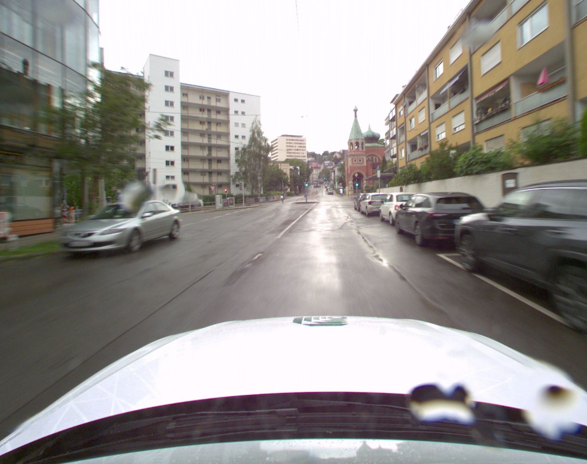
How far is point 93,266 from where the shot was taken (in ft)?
29.1

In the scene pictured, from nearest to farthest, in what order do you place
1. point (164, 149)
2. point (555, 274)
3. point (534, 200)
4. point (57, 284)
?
1. point (555, 274)
2. point (534, 200)
3. point (57, 284)
4. point (164, 149)

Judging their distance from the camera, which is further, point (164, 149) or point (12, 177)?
point (164, 149)

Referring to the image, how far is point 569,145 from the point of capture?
10.7 metres

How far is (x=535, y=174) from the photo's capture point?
11065 mm

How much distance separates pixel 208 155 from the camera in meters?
72.5

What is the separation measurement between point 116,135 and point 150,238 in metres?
4.67

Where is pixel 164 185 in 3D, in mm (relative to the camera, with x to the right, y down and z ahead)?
(-20731, -7556, 54579)

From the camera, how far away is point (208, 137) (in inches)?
2860

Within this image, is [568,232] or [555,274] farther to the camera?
[555,274]

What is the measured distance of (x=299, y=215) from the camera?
79.6 ft

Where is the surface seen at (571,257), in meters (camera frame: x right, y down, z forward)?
(2.99, 0.27, 3.42)

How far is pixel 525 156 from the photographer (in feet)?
37.0

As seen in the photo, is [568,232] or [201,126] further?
[201,126]

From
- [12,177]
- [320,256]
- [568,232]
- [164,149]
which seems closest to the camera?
[568,232]

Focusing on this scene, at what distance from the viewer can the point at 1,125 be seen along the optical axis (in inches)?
458

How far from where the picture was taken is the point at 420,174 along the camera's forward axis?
24.6 metres

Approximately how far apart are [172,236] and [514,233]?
10.6m

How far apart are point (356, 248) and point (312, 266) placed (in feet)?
8.96

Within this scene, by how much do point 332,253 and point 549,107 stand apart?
13685mm

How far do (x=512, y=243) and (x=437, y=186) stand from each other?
58.3ft

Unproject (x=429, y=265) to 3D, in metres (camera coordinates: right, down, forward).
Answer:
(3.02, 0.72, 7.29)

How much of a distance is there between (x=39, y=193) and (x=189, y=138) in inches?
2360
